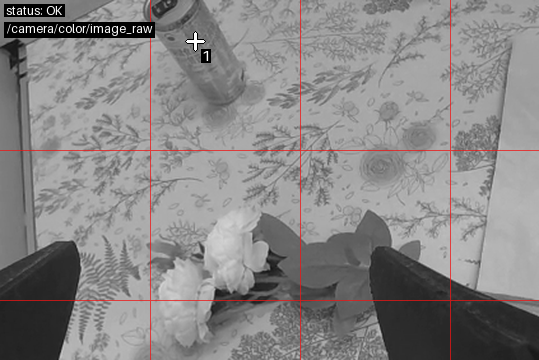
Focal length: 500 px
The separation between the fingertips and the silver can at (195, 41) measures 33.8 centimetres.
